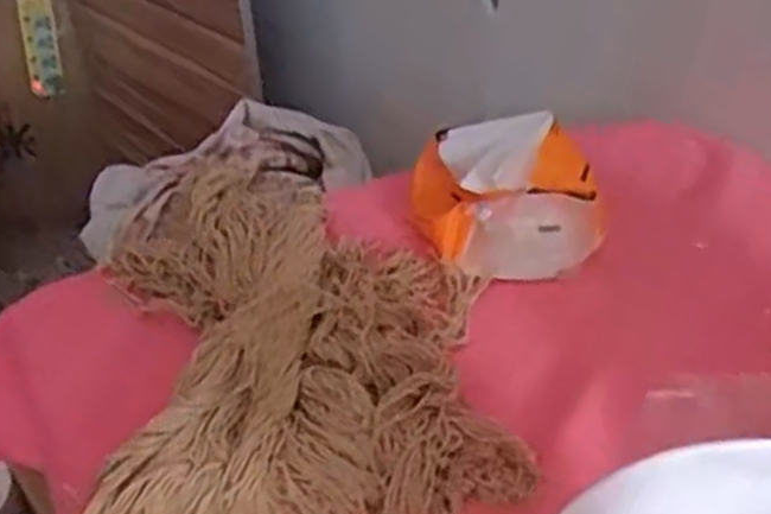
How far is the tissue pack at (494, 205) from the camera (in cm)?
66.6
